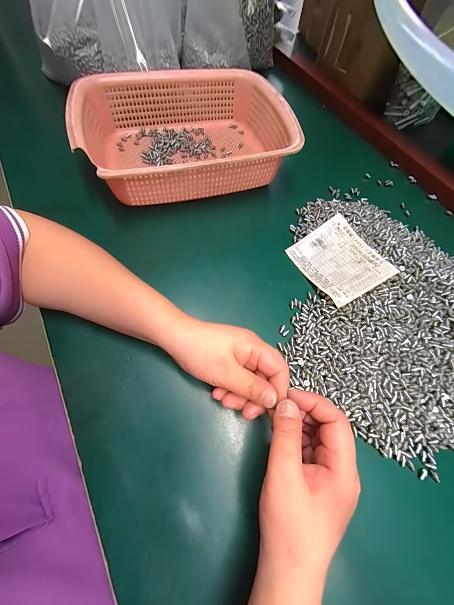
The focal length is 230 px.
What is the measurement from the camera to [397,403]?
0.25 m

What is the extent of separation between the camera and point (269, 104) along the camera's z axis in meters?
0.37

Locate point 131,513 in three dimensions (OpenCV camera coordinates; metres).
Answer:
(-0.081, 0.180, 0.200)

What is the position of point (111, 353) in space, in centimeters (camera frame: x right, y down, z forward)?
(-12.4, 5.5, 25.3)

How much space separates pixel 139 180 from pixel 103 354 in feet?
0.69

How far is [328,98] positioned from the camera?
0.48 m

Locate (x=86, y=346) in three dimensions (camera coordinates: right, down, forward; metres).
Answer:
(-0.152, 0.048, 0.253)

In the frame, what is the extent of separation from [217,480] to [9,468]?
161 mm

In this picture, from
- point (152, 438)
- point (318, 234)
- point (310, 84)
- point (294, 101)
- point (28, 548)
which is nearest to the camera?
point (28, 548)

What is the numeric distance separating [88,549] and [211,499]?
99mm

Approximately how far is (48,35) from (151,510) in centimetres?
70.4

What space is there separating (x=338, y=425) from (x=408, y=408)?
125mm

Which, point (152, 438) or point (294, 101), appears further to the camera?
point (294, 101)

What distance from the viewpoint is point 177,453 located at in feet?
0.73

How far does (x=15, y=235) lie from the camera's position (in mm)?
221

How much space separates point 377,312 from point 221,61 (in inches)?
19.50

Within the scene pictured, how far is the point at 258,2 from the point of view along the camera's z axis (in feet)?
1.41

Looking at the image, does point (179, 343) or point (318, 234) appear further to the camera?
point (318, 234)

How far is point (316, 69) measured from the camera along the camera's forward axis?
1.714ft

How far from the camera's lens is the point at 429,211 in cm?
39.5

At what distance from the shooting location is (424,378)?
0.26 m

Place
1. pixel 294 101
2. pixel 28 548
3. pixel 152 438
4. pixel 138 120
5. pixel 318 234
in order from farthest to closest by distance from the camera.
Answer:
pixel 294 101
pixel 138 120
pixel 318 234
pixel 152 438
pixel 28 548

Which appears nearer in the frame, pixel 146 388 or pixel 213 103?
pixel 146 388
